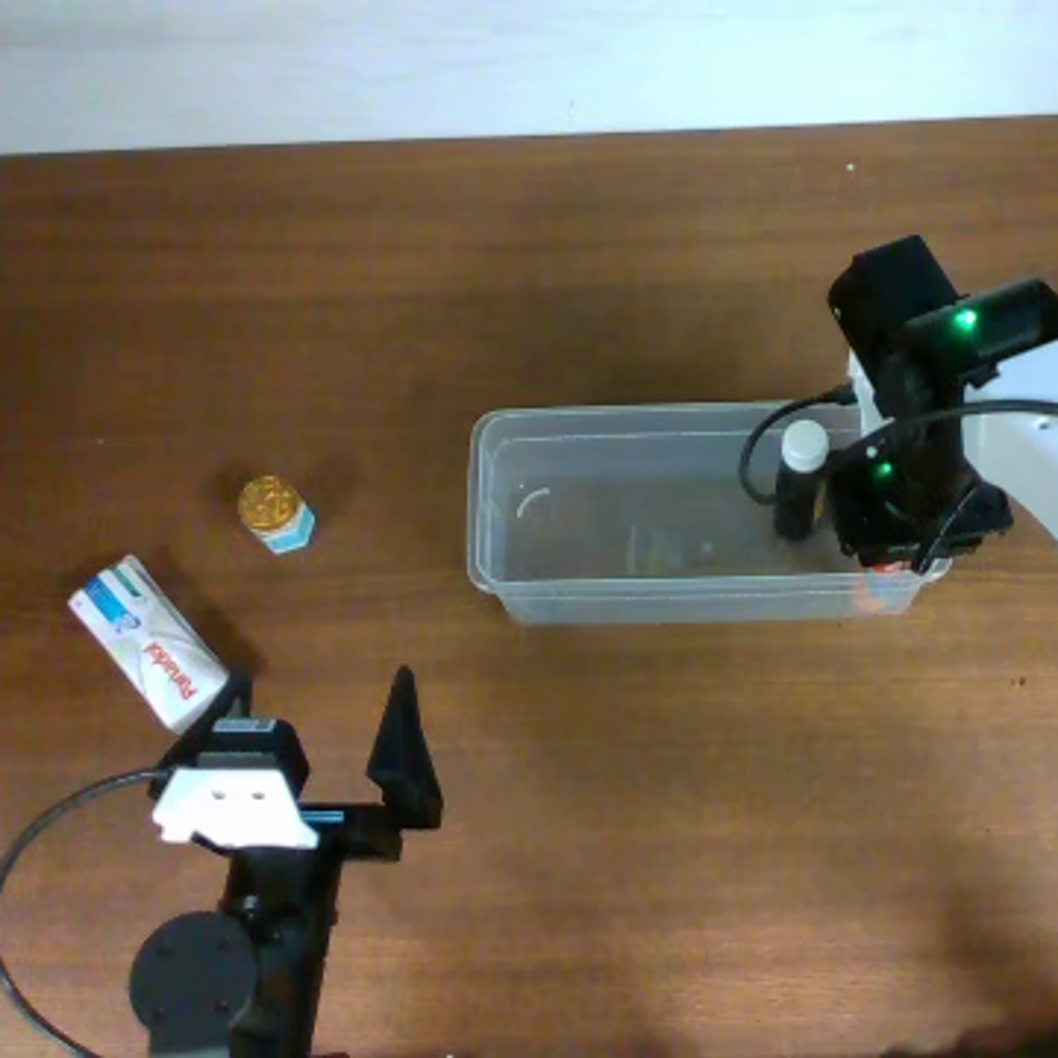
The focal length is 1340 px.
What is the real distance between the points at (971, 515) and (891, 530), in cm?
4.9
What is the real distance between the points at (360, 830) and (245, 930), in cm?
9.4
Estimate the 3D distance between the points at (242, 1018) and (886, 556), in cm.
41.5
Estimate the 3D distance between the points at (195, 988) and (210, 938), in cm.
2.2
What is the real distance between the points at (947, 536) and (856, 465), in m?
0.07
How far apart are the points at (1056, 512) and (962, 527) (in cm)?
20.1
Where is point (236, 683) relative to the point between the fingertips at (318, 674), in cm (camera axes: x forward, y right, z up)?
0.0, -4.7, -0.5
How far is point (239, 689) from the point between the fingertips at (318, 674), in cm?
4.8
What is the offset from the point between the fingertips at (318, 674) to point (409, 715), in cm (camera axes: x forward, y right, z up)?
-1.4, 5.5, -2.1
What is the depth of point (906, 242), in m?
0.70
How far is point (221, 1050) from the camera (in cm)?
57.9
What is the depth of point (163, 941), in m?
0.60
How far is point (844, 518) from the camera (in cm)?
77.4
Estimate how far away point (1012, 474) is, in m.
0.60
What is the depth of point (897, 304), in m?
0.69
